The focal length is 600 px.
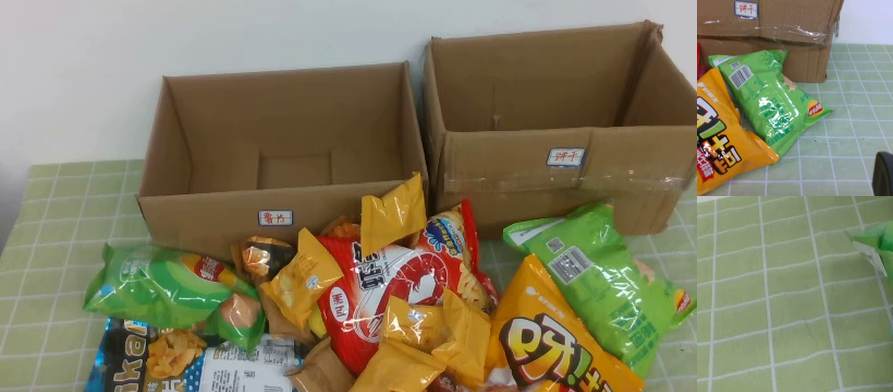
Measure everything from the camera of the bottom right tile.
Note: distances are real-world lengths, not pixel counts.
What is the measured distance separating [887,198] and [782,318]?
0.645 ft

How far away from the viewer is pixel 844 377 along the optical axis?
0.41 metres

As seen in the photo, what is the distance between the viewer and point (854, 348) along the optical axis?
435 millimetres

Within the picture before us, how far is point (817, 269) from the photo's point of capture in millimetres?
526

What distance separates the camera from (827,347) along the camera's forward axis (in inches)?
17.39

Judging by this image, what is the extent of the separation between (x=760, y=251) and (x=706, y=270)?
0.178 ft

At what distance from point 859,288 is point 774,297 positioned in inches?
2.84

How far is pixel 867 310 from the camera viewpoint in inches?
18.42

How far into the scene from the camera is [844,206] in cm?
60.5

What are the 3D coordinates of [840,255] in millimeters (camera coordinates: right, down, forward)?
(40, -34, 536)

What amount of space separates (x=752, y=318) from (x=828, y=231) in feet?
0.44

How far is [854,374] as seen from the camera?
41.6 centimetres

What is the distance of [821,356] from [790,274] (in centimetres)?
11.3

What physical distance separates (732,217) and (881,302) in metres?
0.23

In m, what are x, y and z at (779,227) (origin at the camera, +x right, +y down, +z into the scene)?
(-0.015, -0.067, 0.595)

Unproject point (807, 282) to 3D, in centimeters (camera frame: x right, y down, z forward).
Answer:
(1.1, -1.0, 51.2)

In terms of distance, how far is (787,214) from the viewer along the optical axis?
0.61 meters

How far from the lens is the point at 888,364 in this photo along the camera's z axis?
41.7 cm
